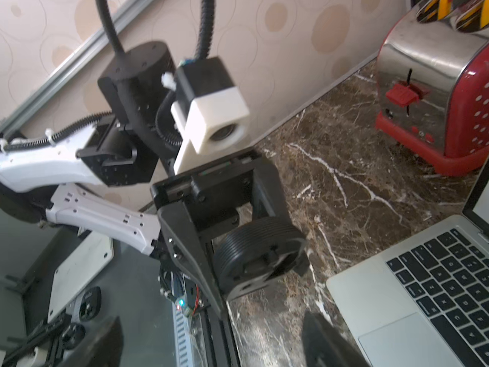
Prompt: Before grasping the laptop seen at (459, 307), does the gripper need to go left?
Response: No

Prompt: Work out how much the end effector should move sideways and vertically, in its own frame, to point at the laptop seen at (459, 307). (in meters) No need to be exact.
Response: Go 0.31 meters to the right and 0.18 meters down.

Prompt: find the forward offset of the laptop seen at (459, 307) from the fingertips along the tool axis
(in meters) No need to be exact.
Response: Something like 0.16 meters.

